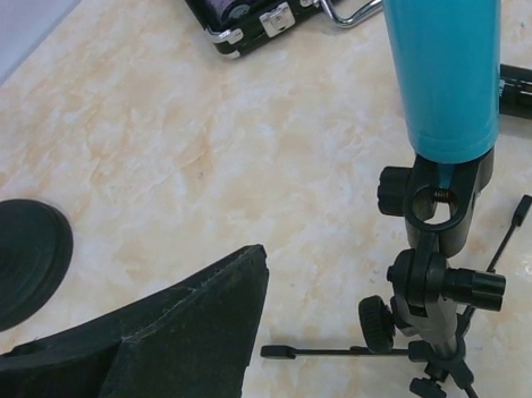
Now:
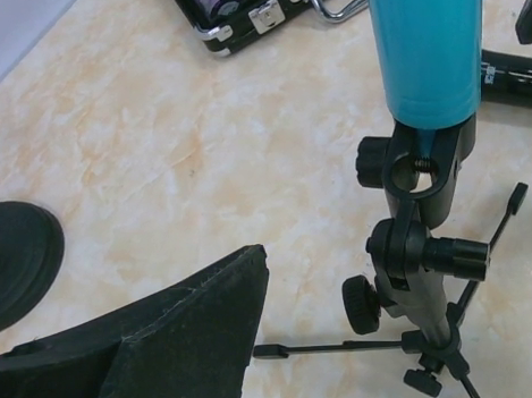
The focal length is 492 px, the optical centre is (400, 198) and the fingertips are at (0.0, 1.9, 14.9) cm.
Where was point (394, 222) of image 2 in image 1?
[415, 253]
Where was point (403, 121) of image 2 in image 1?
[423, 155]
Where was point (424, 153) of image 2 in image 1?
[443, 185]
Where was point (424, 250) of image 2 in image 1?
[444, 281]
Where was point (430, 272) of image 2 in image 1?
[448, 301]
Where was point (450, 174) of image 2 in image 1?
[469, 206]
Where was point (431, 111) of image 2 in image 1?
[451, 147]
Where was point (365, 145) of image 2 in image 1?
[386, 174]
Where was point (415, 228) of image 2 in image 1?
[436, 260]
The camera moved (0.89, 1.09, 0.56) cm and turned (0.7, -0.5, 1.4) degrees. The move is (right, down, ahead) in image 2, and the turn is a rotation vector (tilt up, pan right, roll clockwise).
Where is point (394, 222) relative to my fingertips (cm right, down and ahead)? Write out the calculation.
Same point in image 1: (415, 253)
Lens distortion: small
Without the rotation = (415, 253) rotated by (-0.7, 0.5, -1.4) degrees = (421, 259)
Disparity in y = 259 - 222 = 37 px
Pixels from centre = 259 - 198 = 61 px
Depth = (focal length * move down - pixels from centre * move ahead) / disparity = (492 * 1.09 - 61 * 0.56) / 37 = (536.28 - 34.16) / 37 = 502.12 / 37 = 13.6 cm
Right of the camera = (x - centre x) * depth / focal length = (394 - 400) * 13.6 / 492 = -0.2 cm
Down from the camera = (y - centre y) * depth / focal length = (222 - 198) * 13.6 / 492 = 0.7 cm
Offset = (right, down, depth) - fingertips = (-0.2, 0.7, 13.6) - (0.0, 1.9, 14.9) = (-0.2, -1.2, -1.3) cm
Between the fingers? no
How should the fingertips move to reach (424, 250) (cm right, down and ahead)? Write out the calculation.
Same point in image 1: (444, 281)
Lens distortion: small
Without the rotation = (444, 281) rotated by (-0.7, 0.5, -1.4) degrees = (451, 286)
Disparity in y = 286 - 250 = 36 px
Pixels from centre = 286 - 198 = 88 px
Depth = (focal length * move down - pixels from centre * move ahead) / disparity = (492 * 1.09 - 88 * 0.56) / 36 = (536.28 - 49.28) / 36 = 487 / 36 = 13.5 cm
Right of the camera = (x - centre x) * depth / focal length = (424 - 400) * 13.5 / 492 = 0.7 cm
Down from the camera = (y - centre y) * depth / focal length = (250 - 198) * 13.5 / 492 = 1.4 cm
Offset = (right, down, depth) - fingertips = (0.7, 1.4, 13.5) - (0.0, 1.9, 14.9) = (0.7, -0.5, -1.4) cm
Between the fingers? maybe
